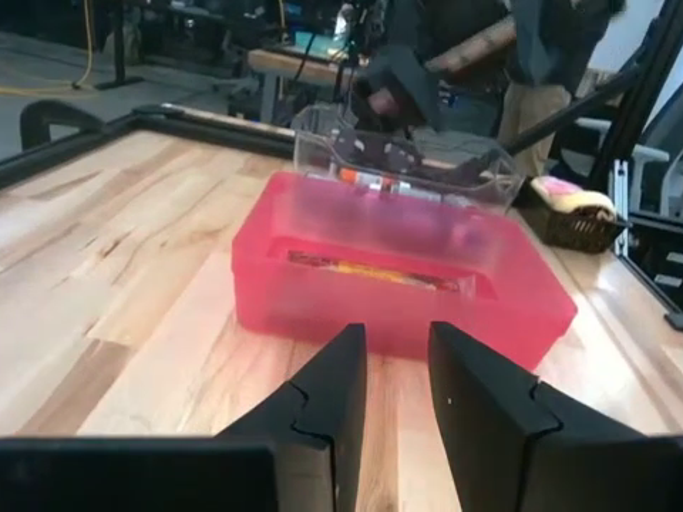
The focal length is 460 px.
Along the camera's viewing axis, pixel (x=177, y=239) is 45.3 centimeters out.
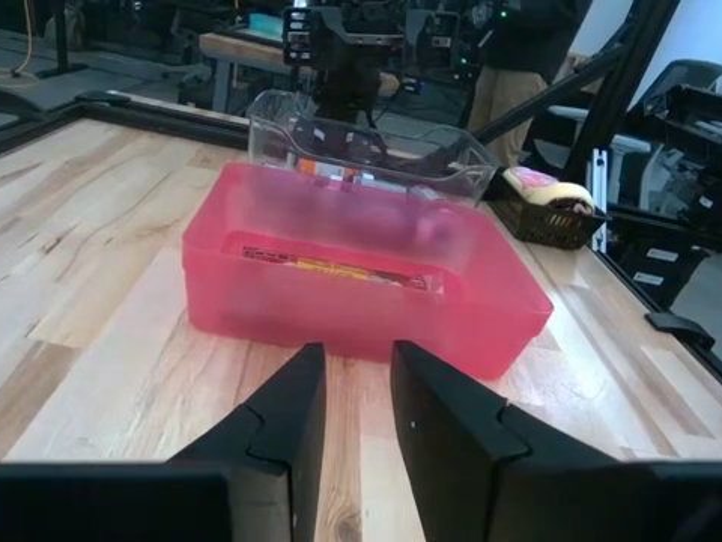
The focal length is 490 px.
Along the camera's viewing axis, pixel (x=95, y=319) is 31.9 centimeters out.
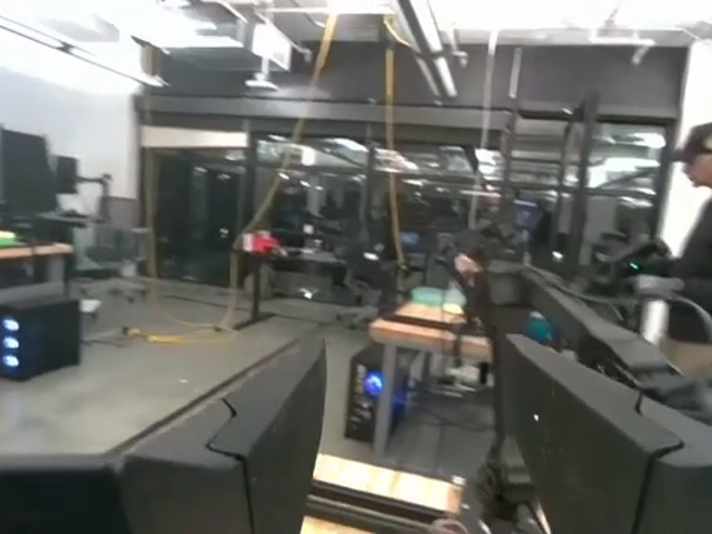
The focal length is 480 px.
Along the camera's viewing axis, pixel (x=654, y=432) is 6.1 centimeters out.
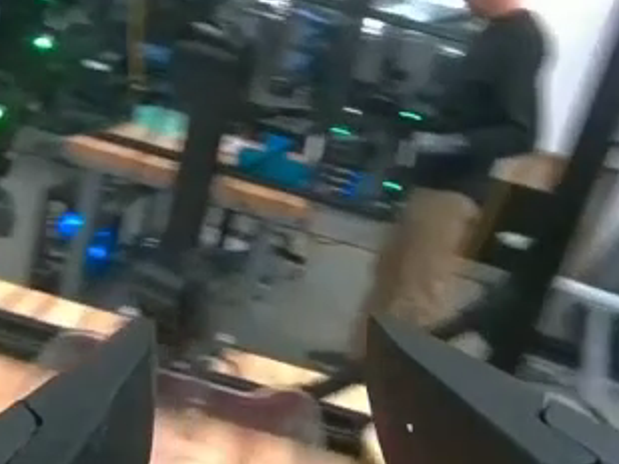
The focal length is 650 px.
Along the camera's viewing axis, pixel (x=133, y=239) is 306.3 centimeters out.
